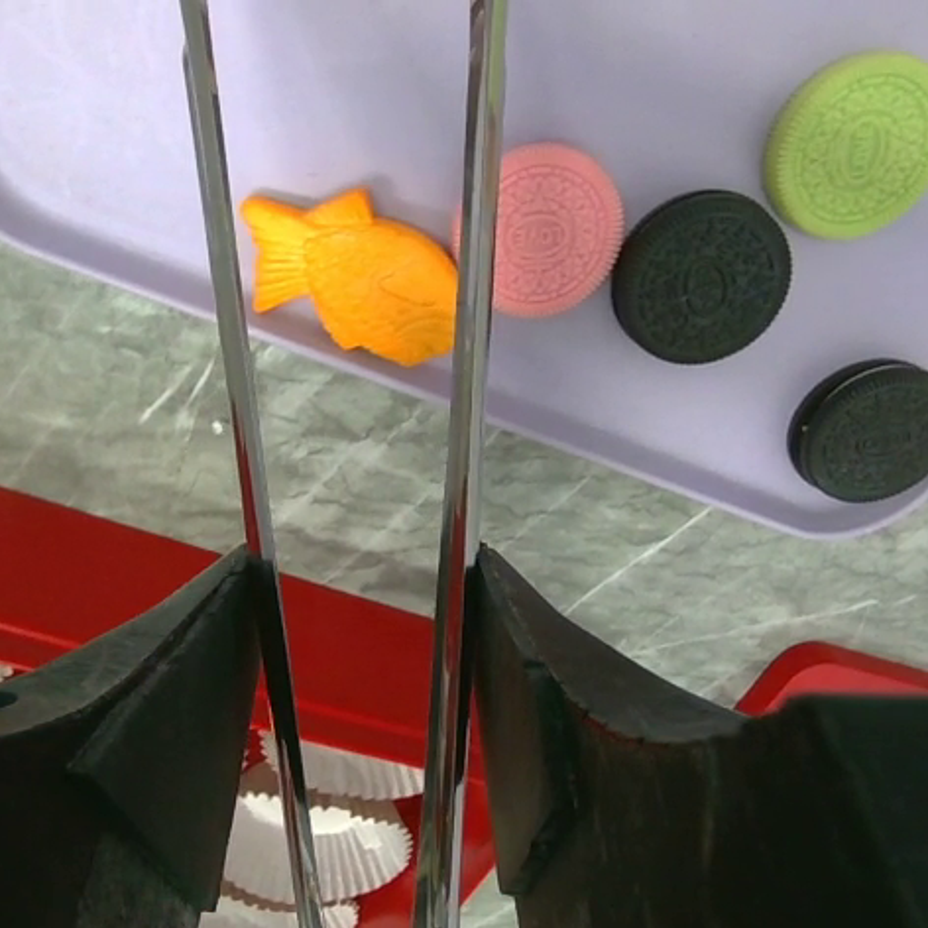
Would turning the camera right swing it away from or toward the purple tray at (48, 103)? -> Away from
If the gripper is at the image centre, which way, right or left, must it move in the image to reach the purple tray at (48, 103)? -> Left
